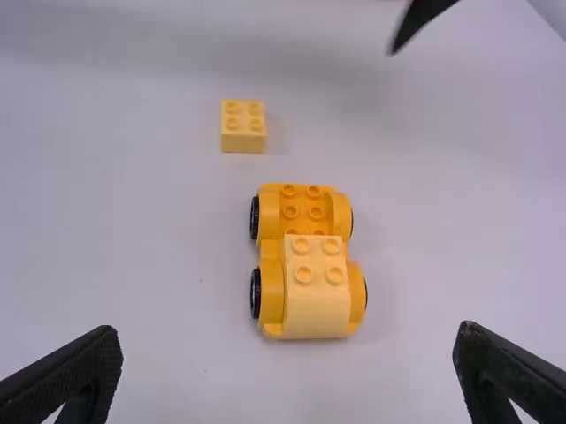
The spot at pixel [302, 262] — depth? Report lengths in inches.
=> 6.8 inches
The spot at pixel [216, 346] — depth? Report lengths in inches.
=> 7.2 inches
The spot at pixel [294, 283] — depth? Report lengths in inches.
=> 6.6 inches
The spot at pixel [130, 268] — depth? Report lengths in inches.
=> 7.8 inches
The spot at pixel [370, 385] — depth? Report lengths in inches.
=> 7.3 inches
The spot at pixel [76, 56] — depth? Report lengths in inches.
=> 11.1 inches
